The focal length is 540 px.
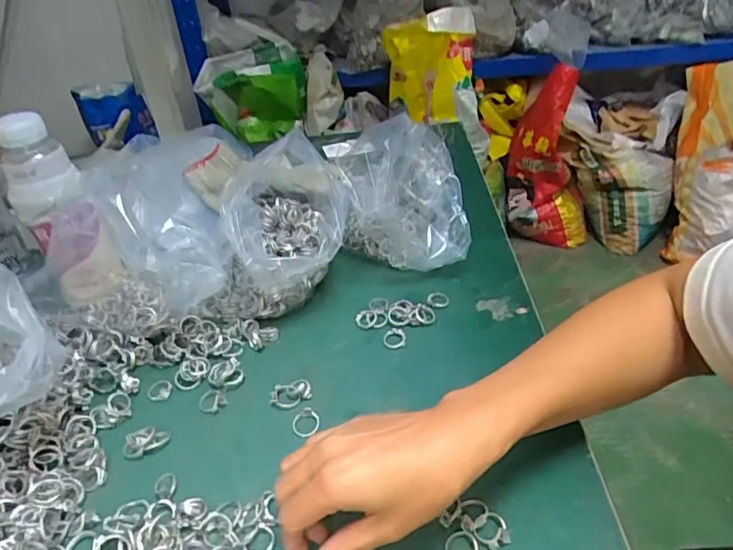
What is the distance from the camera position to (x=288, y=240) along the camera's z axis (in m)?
0.538

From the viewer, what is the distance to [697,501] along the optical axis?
110.7 cm

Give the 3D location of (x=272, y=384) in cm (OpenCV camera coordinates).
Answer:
(-8.0, 9.3, 45.7)

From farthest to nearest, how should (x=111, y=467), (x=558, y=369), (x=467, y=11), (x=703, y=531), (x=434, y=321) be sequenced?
(x=467, y=11), (x=703, y=531), (x=434, y=321), (x=111, y=467), (x=558, y=369)

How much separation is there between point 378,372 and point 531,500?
0.160 metres

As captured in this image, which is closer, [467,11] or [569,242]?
[467,11]

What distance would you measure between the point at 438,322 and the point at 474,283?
0.223 feet

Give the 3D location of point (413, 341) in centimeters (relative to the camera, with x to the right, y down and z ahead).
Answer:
(4.3, 6.0, 48.5)

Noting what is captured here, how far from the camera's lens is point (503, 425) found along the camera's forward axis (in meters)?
0.297

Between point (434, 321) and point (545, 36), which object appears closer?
point (434, 321)

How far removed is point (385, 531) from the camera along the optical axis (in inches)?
11.26

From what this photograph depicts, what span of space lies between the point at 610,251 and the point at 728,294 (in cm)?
166.8

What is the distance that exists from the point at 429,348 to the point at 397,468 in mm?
202

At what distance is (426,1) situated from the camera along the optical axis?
1.625 metres

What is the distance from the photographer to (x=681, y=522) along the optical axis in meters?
1.079

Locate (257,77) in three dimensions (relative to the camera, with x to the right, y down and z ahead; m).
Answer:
(-0.353, -0.641, 1.746)

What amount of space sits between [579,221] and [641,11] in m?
0.725

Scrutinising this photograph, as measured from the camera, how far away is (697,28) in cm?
172.3

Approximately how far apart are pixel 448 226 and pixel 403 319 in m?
0.120

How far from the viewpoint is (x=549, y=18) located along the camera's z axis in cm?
178.0

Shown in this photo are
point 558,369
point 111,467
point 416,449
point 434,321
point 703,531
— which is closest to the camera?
point 416,449

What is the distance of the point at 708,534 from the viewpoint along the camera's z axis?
1060 mm

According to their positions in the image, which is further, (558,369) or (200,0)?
(200,0)
